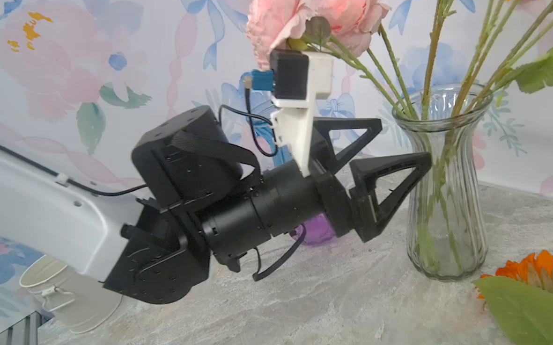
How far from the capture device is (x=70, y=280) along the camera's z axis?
21.37 inches

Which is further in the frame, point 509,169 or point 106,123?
point 106,123

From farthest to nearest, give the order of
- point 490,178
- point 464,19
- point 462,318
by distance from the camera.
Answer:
point 490,178, point 464,19, point 462,318

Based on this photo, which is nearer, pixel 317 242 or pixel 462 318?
pixel 462 318

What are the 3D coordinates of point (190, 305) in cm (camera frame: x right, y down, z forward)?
(-14.0, 20.9, 52.9)

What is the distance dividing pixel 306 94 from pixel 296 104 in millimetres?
11

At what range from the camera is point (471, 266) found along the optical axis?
0.36m

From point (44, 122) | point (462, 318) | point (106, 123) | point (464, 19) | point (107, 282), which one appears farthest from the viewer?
point (106, 123)

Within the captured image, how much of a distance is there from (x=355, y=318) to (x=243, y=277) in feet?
0.72

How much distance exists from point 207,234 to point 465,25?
1.571ft

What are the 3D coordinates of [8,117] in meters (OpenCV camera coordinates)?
(-0.438, -0.079, 0.616)

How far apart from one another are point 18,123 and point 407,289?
2.255ft

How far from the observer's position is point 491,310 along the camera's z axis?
0.30 meters

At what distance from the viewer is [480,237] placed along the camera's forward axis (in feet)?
1.16

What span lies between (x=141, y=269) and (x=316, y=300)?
251mm

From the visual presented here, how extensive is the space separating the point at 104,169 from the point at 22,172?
1.579ft

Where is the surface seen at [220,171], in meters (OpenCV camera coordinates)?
(-0.043, 0.001, 0.264)

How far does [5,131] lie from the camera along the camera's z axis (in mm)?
617

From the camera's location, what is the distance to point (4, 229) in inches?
10.28

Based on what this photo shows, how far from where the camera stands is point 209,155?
25.6 centimetres

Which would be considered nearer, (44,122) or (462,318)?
(462,318)

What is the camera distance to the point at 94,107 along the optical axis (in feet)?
2.23

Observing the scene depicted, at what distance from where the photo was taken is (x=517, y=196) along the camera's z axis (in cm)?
45.8
